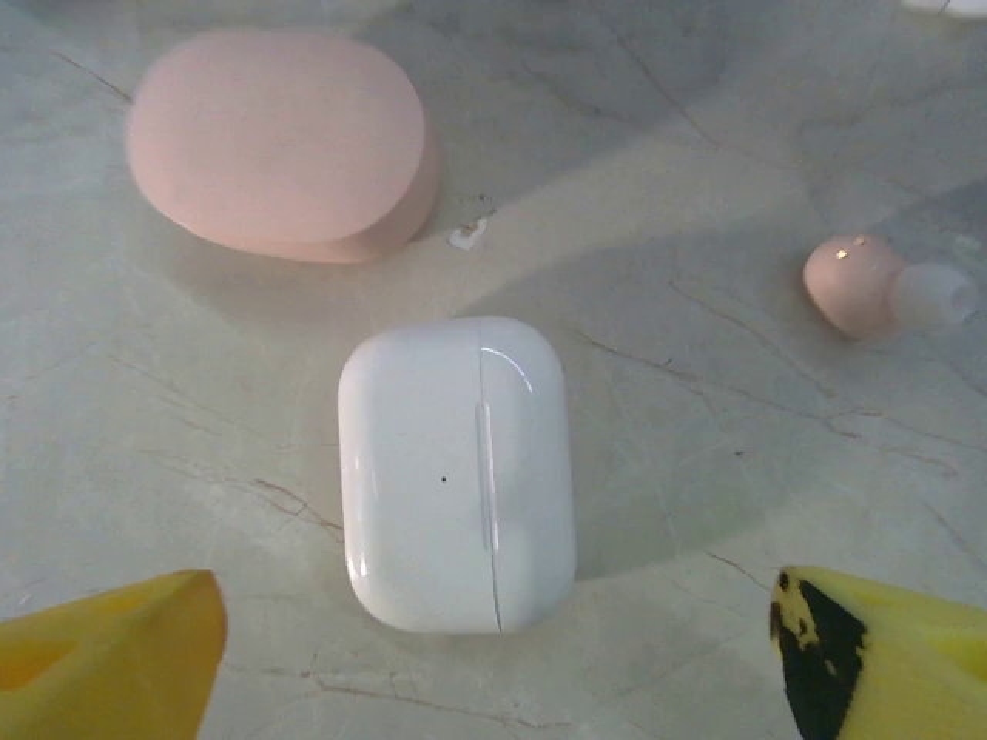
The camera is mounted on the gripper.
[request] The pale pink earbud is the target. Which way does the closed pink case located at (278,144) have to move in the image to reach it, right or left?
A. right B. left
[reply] A. right
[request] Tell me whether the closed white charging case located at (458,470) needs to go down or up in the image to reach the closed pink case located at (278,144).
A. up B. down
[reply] A. up
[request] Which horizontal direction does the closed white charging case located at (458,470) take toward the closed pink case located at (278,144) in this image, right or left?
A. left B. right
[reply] A. left
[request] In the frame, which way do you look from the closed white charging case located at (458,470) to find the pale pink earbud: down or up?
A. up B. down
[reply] A. up
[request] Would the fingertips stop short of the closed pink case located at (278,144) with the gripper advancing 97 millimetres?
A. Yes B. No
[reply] B. No
